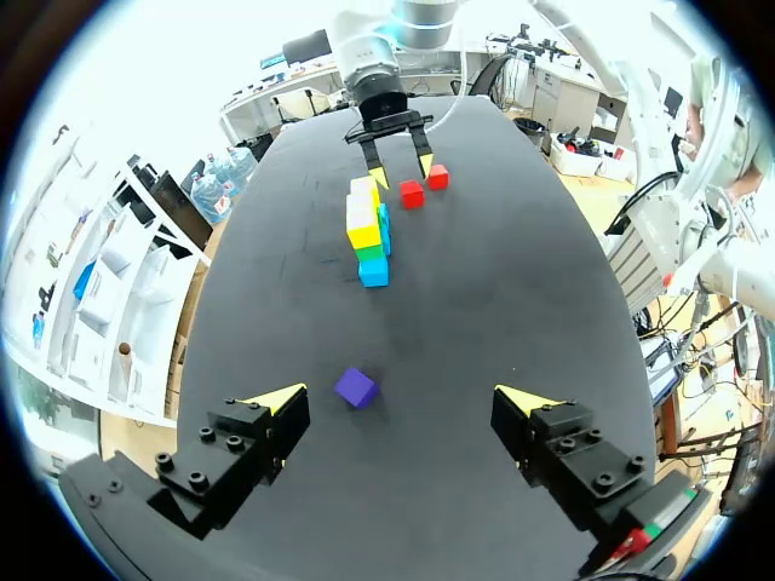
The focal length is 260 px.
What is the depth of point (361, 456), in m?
0.23
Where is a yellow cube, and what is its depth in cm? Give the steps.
Location: (361, 214)
Edges: (346, 223), (377, 216)
Span in pixels = sqrt((377 - 346)**2 + (223 - 216)**2) = 32 px
True span ~ 3.3 cm
Depth = focal length * true span / span in pixels = 260 * 3.3 / 32 = 26.8 cm
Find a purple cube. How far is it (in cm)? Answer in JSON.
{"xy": [356, 387], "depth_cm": 23.5}
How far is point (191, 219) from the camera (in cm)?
142.0
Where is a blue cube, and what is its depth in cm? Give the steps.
Location: (372, 271)
Edges: (358, 274), (387, 271)
Span in pixels = sqrt((387 - 358)**2 + (274 - 271)**2) = 29 px
True span ~ 3.4 cm
Depth = focal length * true span / span in pixels = 260 * 3.4 / 29 = 30.5 cm
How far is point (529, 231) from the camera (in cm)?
33.2
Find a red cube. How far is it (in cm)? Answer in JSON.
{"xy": [413, 196], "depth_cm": 36.0}
